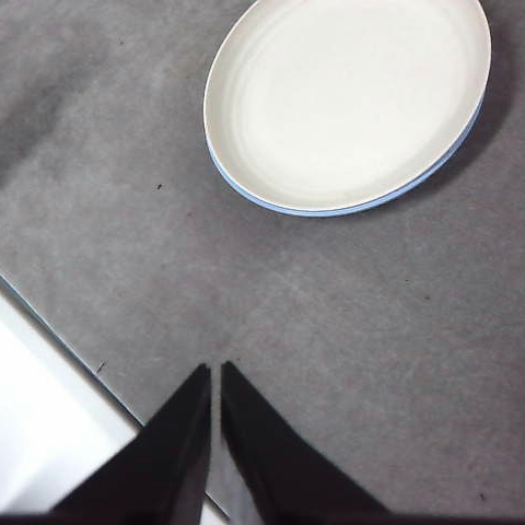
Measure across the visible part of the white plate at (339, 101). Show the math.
Actual span ≈ 19.7 cm
Edges: (205, 107), (478, 107)
Apparent span = 478 - 205 = 273 px
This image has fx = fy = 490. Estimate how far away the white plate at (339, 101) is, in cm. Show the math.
Distance from the camera = focal length × actual span / apparent span = 490 × 19.7 / 273 = 35.4 cm
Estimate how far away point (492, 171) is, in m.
0.32
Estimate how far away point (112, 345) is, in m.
0.39
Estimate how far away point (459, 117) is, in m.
0.32
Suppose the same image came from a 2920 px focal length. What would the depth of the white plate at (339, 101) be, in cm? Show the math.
Distance from the camera = focal length × actual span / apparent span = 2920 × 19.7 / 273 = 210.7 cm
